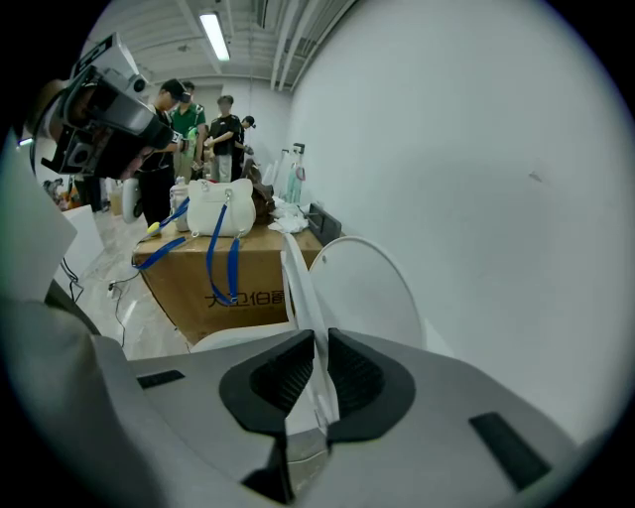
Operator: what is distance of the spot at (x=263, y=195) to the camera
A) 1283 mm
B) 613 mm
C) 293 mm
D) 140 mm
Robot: B
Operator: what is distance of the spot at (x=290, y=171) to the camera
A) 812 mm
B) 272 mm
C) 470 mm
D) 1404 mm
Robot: A
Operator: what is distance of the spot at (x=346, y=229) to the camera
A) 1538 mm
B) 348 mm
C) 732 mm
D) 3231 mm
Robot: C
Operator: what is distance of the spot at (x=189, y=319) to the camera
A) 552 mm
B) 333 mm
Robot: A
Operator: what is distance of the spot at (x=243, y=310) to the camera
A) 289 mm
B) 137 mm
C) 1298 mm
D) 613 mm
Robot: D
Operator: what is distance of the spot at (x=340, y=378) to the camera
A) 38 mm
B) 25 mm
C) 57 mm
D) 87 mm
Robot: D
